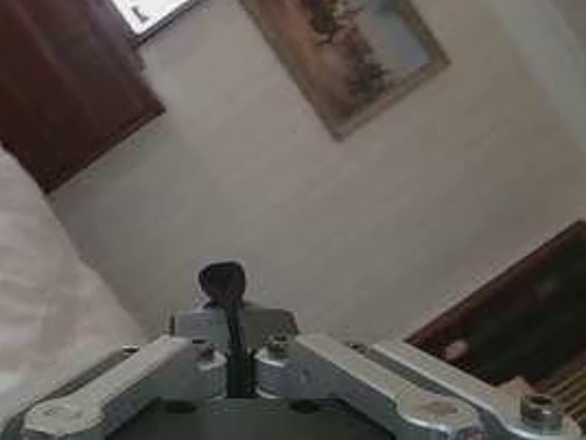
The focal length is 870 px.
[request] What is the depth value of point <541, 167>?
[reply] Somewhere near 4.04 m.
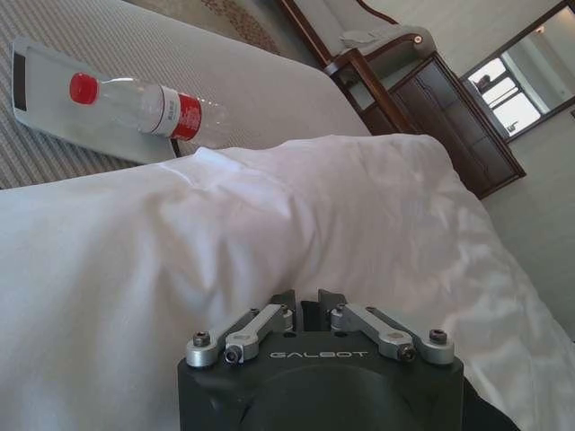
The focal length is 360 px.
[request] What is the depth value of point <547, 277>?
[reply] Somewhere near 3.08 m.
